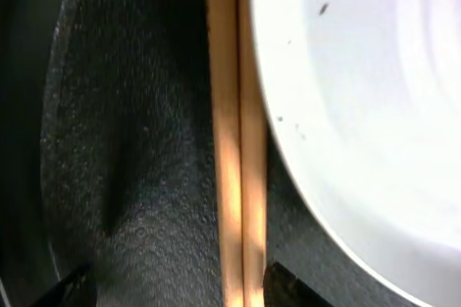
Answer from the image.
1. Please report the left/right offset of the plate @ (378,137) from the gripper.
Right by 56 millimeters.
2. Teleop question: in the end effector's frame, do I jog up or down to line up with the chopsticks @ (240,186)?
Up.
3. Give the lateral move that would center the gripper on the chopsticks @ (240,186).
Right by 18 millimeters.
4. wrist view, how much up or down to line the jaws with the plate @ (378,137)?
Up by 40 millimeters.
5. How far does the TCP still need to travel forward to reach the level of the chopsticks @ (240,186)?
About 11 millimeters.
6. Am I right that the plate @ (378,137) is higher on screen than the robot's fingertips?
Yes.
